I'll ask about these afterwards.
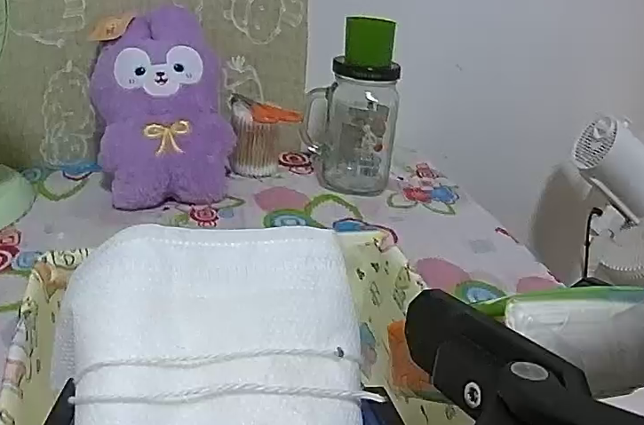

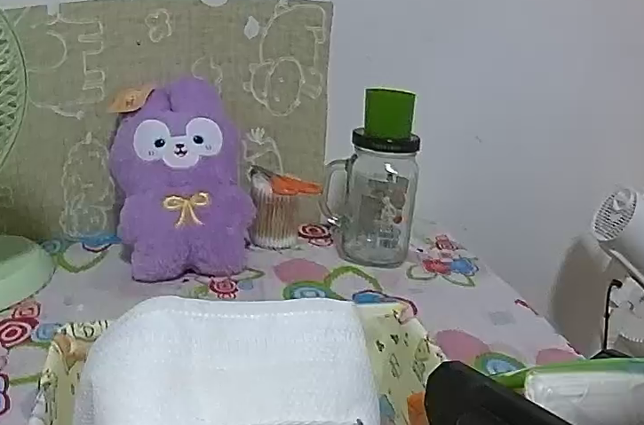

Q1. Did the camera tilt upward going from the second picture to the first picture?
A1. No

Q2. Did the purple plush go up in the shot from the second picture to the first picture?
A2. Yes

